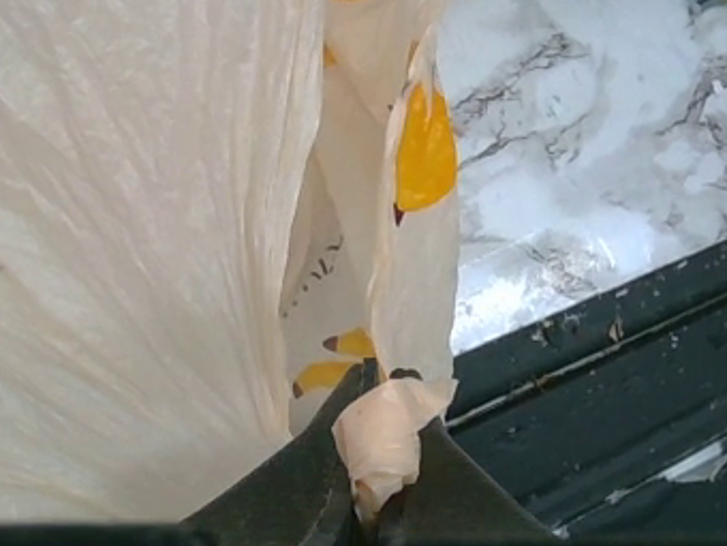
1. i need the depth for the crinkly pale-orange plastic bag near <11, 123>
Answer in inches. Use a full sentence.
Relative to the camera, the crinkly pale-orange plastic bag near <11, 123> sits at a depth of 6.3 inches.
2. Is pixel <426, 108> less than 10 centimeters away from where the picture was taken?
No
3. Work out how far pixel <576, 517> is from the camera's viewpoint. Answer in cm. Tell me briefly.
Looking through the camera, pixel <576, 517> is about 37.6 centimeters away.
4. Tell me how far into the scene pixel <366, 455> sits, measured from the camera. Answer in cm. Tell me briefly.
The distance from the camera to pixel <366, 455> is 10.3 centimeters.
